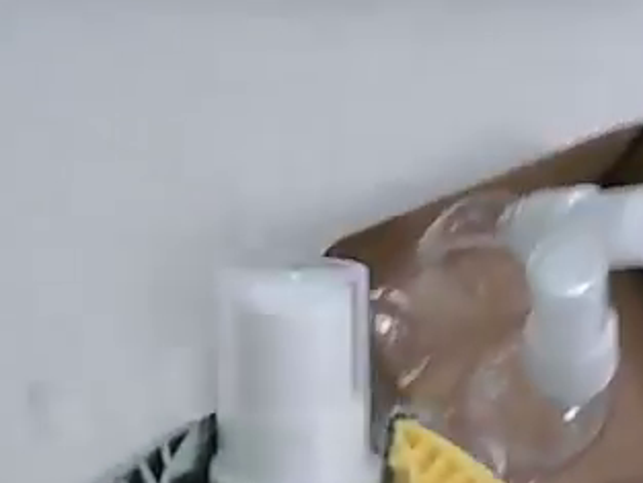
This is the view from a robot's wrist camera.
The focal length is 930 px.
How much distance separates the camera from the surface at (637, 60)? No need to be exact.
Maybe 423mm.
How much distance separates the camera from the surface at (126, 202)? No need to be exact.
Maybe 356mm.
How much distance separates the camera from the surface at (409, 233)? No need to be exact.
Maybe 324mm.
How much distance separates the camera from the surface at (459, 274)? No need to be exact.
Maybe 338mm.
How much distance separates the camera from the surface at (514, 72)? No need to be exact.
Maybe 411mm.
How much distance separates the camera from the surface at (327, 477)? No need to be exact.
Maybe 112mm.
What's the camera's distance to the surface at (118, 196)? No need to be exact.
The surface at (118, 196) sits about 356mm away.
